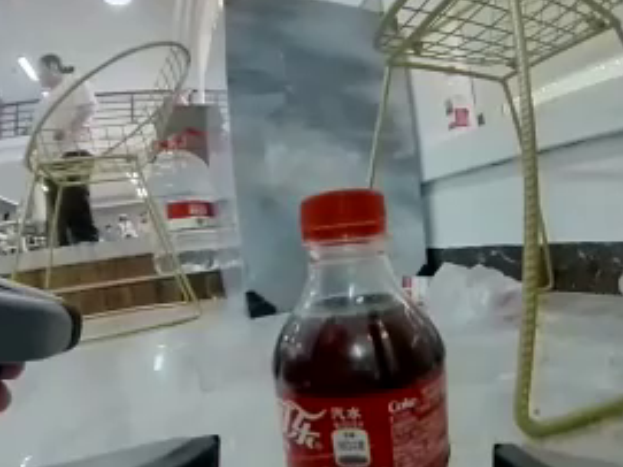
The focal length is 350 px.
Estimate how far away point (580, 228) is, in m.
0.614
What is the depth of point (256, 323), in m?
0.708
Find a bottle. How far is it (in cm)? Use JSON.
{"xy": [359, 355], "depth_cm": 9.8}
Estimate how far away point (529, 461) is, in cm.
8.5
